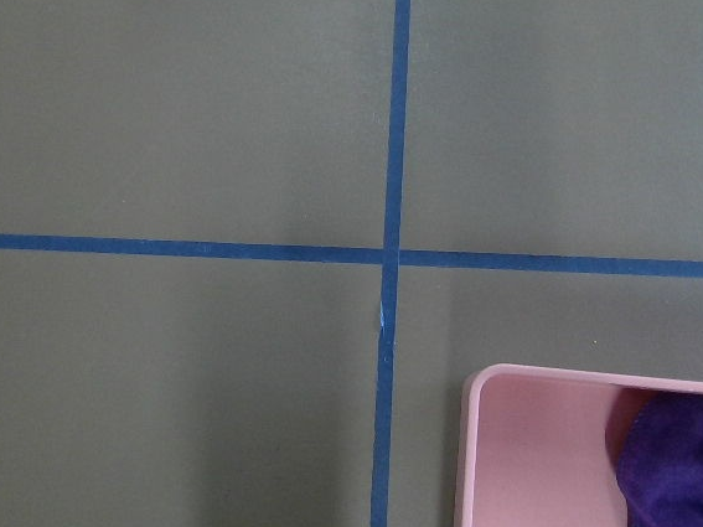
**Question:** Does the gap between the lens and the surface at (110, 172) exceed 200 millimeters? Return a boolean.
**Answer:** true

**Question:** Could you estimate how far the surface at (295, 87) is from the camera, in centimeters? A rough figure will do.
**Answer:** I'd say 38 centimeters.

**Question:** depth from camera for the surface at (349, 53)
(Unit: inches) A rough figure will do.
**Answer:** About 15 inches.

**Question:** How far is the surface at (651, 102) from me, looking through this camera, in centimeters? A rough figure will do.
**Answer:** Somewhere near 37 centimeters.

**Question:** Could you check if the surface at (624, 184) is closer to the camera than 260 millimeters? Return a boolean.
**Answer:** false

